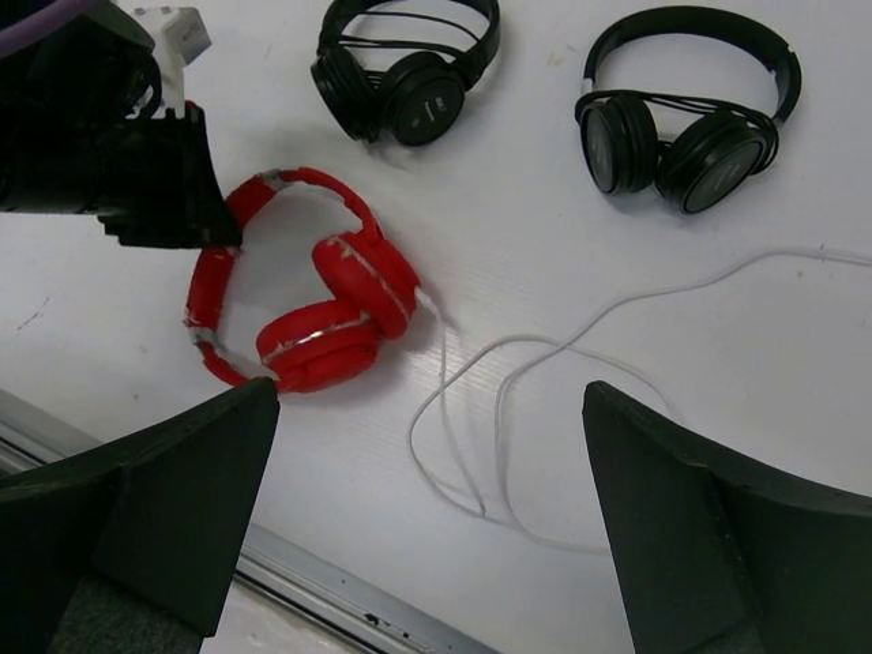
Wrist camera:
Q: If this picture were rotated 90 degrees clockwise, which of the black headset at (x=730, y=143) or the headband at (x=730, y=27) would be further left?
a) the black headset b) the headband
A: a
Q: If a tool sweeps the red earcup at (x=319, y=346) leftward in the camera image, does the red earcup get closer to the headband?
a) yes b) no
A: b
Q: After a left-right flip of the picture, where would the headband sit relative to the red earcup: left or right?
a) left b) right
A: a
Q: Cropping in from just one edge, from which edge, top or bottom, would the headband survive longer than the red earcup?
a) bottom b) top
A: a
